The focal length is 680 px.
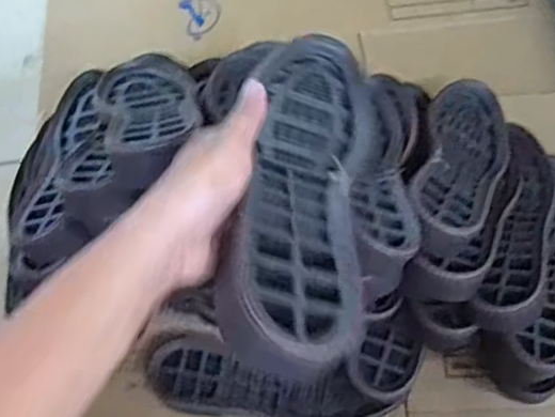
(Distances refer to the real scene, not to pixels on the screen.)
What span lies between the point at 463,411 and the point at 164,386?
0.314m

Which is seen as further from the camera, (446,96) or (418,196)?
(446,96)

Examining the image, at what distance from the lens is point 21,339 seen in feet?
0.933

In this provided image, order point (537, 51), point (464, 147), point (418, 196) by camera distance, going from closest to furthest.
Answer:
point (418, 196) < point (464, 147) < point (537, 51)

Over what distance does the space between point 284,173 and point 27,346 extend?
198 mm

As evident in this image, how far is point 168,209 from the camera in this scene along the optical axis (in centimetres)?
32.7

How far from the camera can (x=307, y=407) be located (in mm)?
708

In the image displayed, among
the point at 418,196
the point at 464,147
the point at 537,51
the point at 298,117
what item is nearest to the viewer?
the point at 298,117

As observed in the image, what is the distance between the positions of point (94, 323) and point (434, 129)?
19.46 inches

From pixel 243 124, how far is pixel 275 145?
73 millimetres

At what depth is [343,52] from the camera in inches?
20.51

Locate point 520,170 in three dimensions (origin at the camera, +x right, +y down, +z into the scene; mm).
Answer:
(257, -40, 712)

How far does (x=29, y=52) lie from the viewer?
3.202 ft

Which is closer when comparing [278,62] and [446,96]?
[278,62]

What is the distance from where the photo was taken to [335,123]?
492mm

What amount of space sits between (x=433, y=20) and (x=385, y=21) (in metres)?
0.068

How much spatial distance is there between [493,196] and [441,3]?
42.4 centimetres

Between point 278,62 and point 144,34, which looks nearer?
point 278,62

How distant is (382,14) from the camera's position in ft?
3.151

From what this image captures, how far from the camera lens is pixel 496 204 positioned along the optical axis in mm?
652

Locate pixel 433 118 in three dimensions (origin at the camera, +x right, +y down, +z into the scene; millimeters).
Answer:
(167, -96, 721)

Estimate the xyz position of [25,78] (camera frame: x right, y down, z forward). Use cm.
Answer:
(-34.8, -17.9, 95.0)

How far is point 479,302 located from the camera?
0.605 m
